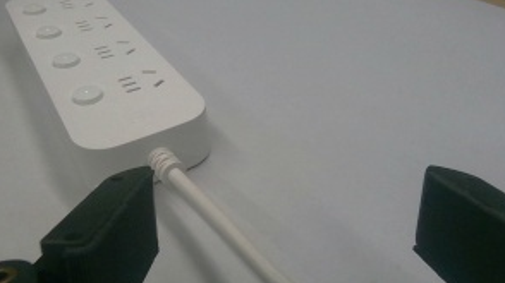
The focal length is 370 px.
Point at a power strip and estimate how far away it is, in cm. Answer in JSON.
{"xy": [127, 103], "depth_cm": 18.7}
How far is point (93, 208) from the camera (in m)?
0.08
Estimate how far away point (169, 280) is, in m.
0.15
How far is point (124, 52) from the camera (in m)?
0.22
